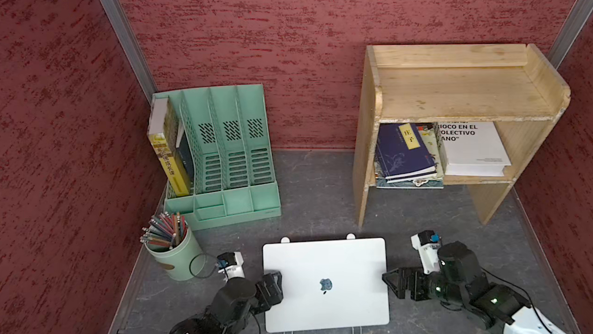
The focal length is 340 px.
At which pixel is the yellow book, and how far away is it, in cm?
(158, 125), 91.3 cm
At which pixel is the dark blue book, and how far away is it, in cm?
(403, 155), 88.8 cm
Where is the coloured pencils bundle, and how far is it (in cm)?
(164, 231), 86.5 cm
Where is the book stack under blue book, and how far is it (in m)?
(437, 182), 0.863 m
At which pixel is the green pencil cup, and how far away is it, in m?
(181, 261), 0.844 m
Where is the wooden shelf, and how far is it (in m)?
(524, 93), 0.758 m
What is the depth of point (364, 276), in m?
0.83
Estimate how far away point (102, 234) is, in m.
0.85
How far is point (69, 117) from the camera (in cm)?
73.9
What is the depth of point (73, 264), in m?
0.75
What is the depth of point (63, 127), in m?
0.72
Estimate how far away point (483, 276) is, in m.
0.63
